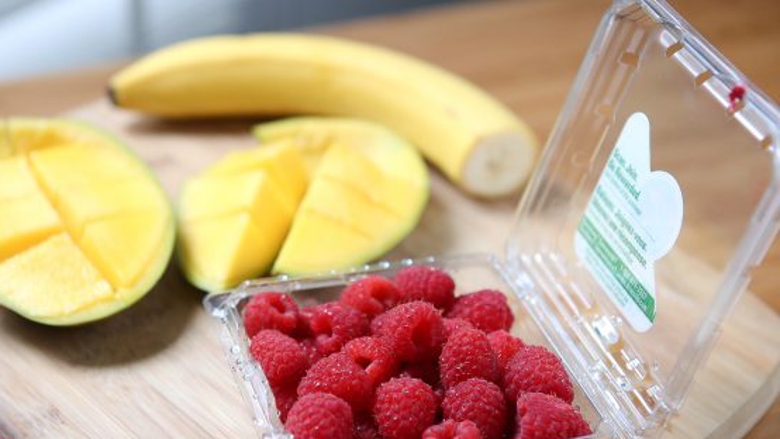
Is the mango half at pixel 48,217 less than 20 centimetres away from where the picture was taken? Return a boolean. false
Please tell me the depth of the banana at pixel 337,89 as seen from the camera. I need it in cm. 67
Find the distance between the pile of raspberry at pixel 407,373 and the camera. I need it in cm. 51
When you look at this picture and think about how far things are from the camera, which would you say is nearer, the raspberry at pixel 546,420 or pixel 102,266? raspberry at pixel 546,420
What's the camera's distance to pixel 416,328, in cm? 50
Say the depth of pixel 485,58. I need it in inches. 29
